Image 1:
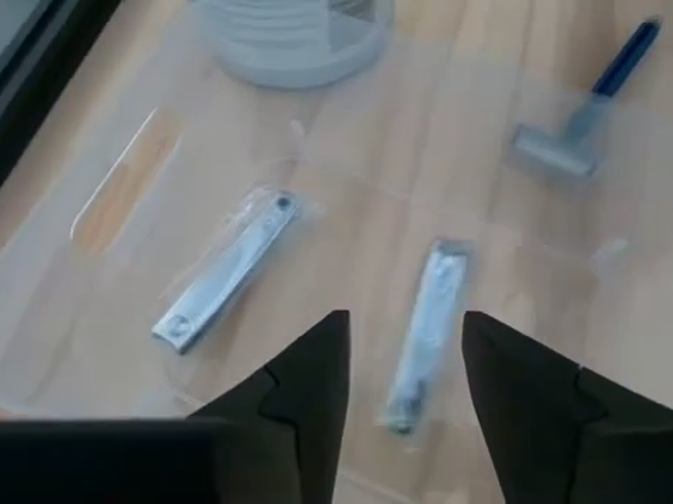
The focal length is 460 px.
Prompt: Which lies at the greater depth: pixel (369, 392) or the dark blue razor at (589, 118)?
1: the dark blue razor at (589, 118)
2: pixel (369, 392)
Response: 1

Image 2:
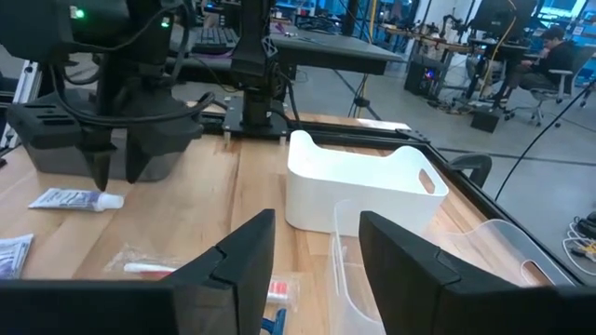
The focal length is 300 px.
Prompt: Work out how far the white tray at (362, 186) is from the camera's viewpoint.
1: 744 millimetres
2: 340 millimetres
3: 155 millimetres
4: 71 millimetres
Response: 2

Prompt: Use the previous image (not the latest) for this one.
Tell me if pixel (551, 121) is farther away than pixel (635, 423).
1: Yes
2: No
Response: 1

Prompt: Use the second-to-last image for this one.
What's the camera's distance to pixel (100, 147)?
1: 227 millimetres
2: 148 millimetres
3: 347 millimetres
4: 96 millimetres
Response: 1

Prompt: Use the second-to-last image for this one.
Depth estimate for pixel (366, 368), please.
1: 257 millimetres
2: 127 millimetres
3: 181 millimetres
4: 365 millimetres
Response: 3

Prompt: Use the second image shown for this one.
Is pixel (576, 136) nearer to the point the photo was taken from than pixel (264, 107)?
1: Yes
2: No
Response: 2

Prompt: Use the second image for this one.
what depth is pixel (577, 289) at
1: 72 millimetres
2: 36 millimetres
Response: 2

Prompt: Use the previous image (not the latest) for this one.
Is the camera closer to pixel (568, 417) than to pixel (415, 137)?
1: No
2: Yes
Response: 2

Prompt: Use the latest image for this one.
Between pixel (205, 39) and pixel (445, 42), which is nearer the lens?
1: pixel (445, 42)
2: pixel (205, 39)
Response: 2

